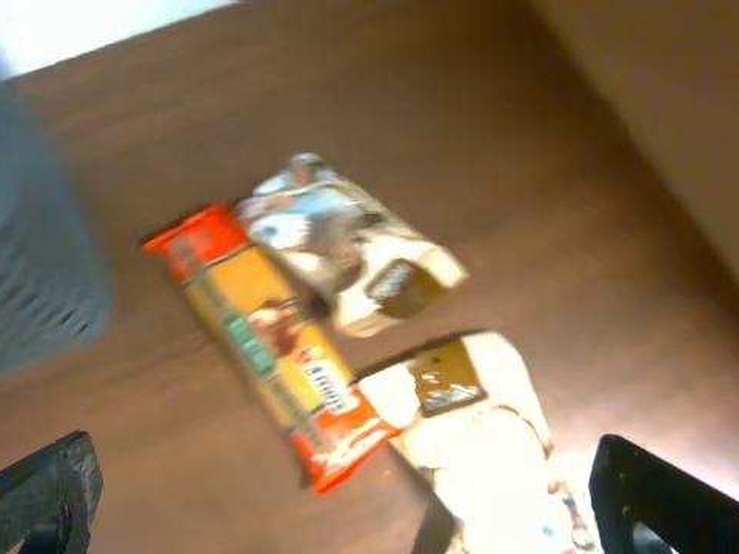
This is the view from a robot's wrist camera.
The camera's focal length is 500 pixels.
Report the depth value at point (678, 210). Use cm. Answer in a sentence.
Point (678, 210) sits about 60.5 centimeters away.
Which is more close to camera, point (596, 154) or point (308, 487)? Answer in a sentence.
Point (308, 487) is closest.
Would you say point (90, 182) sits under 70 centimeters away from the camera? True or false?
True
How far into the scene is point (63, 105), counting from the camera (cm)? Tell me briefly.
58.1 centimeters or so.
